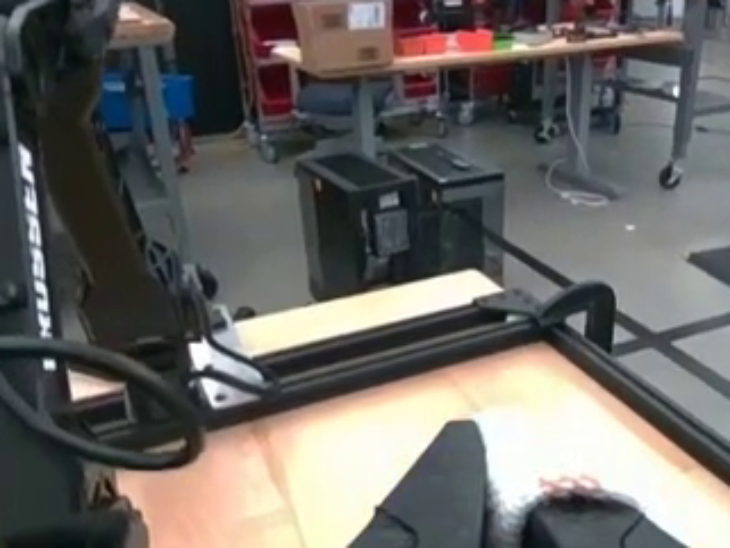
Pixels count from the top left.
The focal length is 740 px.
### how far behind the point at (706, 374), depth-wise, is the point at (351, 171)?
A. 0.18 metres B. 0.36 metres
B. 0.36 metres

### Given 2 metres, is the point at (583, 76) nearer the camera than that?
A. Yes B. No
B. No

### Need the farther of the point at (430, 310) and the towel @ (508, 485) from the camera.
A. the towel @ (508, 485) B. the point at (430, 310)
B. the point at (430, 310)

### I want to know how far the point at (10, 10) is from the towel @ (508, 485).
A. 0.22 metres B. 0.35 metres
B. 0.35 metres

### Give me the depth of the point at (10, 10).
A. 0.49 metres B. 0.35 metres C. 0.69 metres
B. 0.35 metres

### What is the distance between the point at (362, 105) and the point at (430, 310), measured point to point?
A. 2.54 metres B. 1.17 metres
A. 2.54 metres

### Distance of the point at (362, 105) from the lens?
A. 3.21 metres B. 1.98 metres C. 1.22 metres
A. 3.21 metres

